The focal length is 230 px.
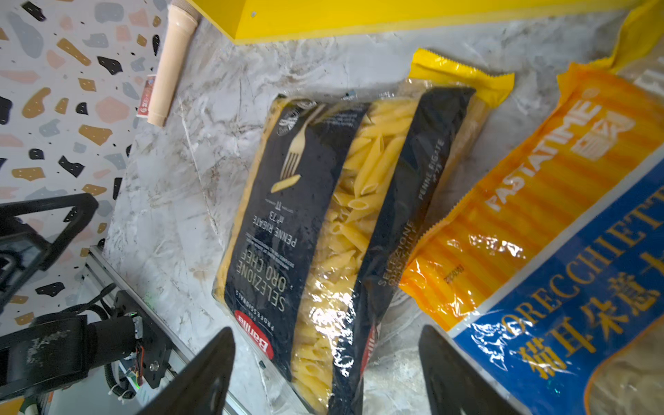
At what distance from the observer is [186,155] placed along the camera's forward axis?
1.377 ft

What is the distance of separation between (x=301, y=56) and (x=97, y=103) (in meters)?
0.53

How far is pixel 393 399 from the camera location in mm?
206

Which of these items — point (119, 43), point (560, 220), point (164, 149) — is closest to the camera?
point (560, 220)

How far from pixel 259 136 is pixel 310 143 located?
16.5cm

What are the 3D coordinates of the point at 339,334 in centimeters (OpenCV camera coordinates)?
(0.9, 8.2, 15.7)

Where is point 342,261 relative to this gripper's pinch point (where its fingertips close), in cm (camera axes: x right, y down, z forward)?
(1.2, -1.4, 7.0)

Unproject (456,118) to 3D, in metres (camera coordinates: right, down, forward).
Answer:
(0.092, -0.058, 0.164)

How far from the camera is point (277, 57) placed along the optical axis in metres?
0.34

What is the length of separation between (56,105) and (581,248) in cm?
81.7

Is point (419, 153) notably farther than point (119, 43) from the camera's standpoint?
No

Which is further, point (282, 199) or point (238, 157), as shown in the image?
point (238, 157)

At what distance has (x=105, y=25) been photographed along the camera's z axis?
0.51 m

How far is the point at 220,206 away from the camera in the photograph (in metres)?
0.35

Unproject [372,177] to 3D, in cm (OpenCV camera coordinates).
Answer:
(3.3, -1.9, 16.7)

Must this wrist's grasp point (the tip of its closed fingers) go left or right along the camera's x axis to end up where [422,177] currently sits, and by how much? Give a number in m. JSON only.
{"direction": "right", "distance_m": 0.068}

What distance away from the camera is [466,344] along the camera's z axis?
15.7 cm

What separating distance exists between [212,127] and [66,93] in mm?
380

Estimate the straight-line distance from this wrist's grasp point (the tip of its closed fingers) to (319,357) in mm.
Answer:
90

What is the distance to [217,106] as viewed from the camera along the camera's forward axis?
39.4 cm

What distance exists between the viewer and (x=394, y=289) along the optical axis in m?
0.17

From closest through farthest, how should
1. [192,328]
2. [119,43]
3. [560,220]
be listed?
[560,220] → [192,328] → [119,43]

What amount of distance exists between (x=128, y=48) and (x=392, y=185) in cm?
72.8

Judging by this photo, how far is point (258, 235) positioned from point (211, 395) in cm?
14.5

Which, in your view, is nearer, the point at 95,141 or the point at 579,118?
the point at 579,118

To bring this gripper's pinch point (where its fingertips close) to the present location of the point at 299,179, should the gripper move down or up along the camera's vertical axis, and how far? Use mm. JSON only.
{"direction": "up", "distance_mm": 71}

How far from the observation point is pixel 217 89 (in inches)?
15.84
